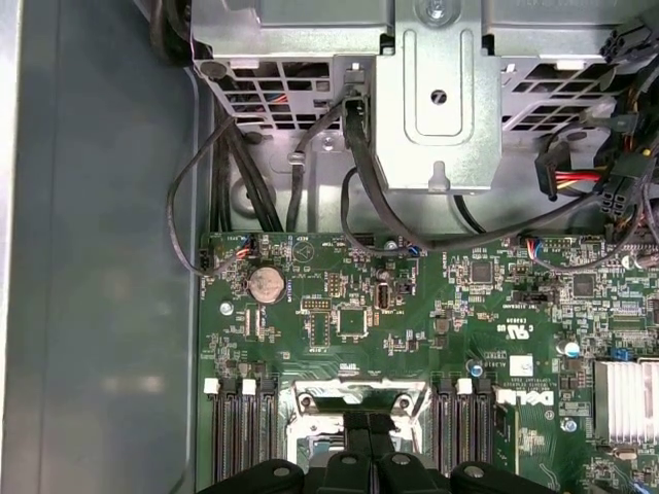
Is the surface at (365, 363) more in the foreground than the surface at (367, 186)?
Options: Yes | No
No
Compute the depth of the metal cage @ (429, 94) in camera coordinates.
Options: 6in | 12in
6in
Depth reading at the surface at (28, 427)?
Options: 9in | 4in | 2in
4in
Camera distance of the surface at (460, 211)?
Options: 9in | 4in | 20in | 2in
9in
In this picture, how far from the camera is the surface at (292, 141)?
Options: 30in | 18in | 10in | 6in
10in
Where along the depth axis is the surface at (202, 461), counting from the camera?
Options: 19in | 9in | 82in | 39in
9in
